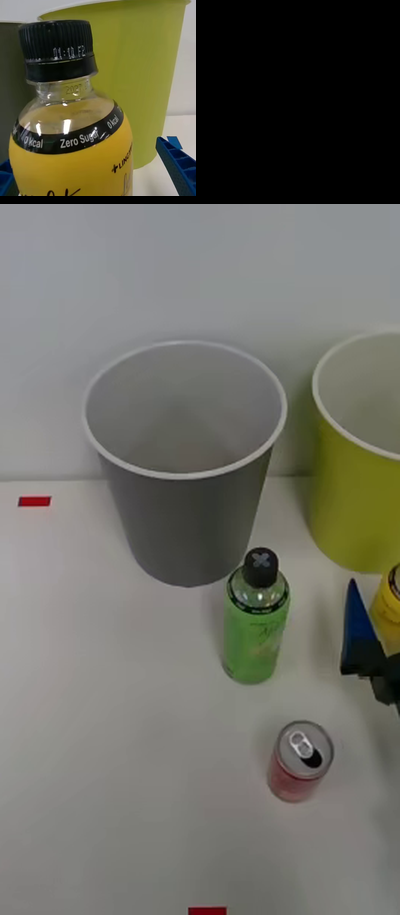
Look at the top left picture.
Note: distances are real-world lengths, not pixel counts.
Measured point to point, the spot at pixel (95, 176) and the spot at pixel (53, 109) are 3 cm apart.
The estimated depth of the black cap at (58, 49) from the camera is 6 cm.
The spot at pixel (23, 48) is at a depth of 6 cm.
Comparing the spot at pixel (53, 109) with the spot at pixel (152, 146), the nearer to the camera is the spot at pixel (53, 109).
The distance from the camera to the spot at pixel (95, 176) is 6 cm.
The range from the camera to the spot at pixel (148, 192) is 21 cm.
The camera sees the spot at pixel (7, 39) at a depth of 22 cm.
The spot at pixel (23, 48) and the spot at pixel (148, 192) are 23 cm apart.
